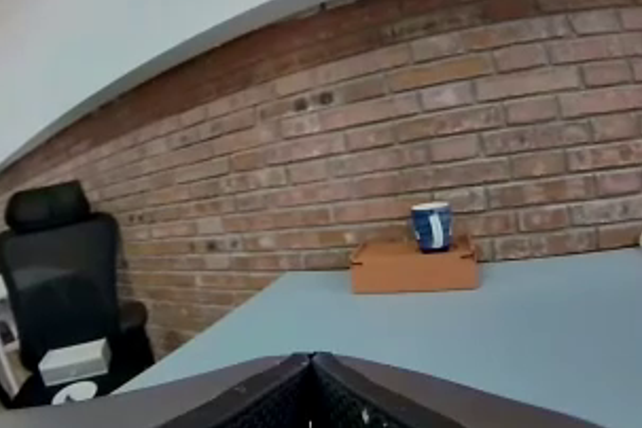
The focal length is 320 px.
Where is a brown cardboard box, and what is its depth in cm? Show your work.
Pixel: (384, 265)
Endpoints: (350, 269), (475, 262)
Size in the image = sqrt((475 - 350)^2 + (269 - 262)^2) = 125 px
True size: about 23.7 cm
Distance from the camera = focal length * true size / size in the image = 320 * 23.7 / 125 = 60.7 cm
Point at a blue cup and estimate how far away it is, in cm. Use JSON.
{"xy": [431, 221], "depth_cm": 56.2}
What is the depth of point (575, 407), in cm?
22.5
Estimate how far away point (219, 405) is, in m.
0.068
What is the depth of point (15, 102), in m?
1.303
